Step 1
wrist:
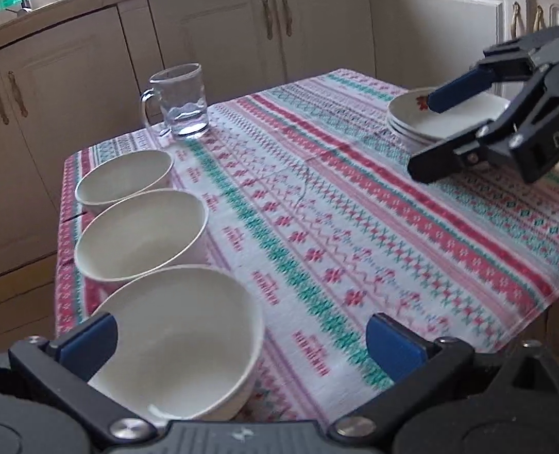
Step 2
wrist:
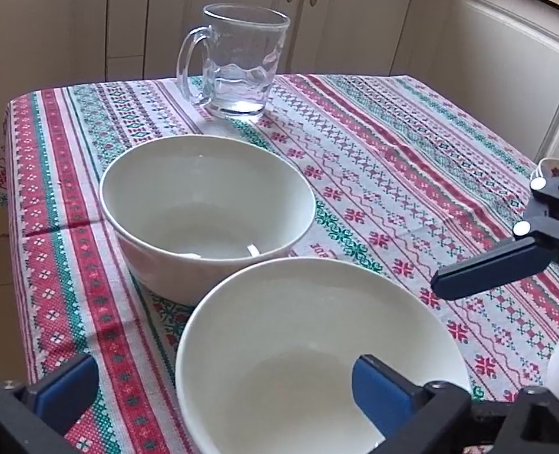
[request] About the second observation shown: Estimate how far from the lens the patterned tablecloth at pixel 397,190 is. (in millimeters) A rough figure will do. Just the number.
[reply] 364
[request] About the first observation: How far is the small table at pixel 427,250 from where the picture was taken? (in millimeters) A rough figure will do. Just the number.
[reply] 299
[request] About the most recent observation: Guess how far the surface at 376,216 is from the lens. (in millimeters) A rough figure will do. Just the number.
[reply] 326
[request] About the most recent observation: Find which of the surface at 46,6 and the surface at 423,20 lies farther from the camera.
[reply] surface at 423,20
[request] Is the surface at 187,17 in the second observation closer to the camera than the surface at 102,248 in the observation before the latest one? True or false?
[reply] False.
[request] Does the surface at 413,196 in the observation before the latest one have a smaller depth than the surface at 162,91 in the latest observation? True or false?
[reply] True.
